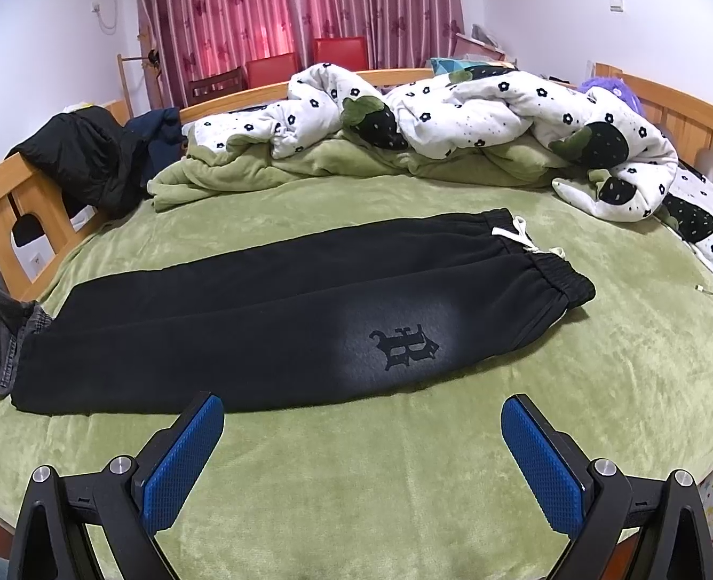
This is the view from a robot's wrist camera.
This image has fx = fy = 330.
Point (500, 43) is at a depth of 162.5 cm.
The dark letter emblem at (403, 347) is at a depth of 35.9 cm.
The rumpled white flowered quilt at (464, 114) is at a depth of 63.4 cm.
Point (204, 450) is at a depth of 9.0 cm.
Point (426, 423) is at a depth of 30.5 cm.
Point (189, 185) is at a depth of 84.3 cm.
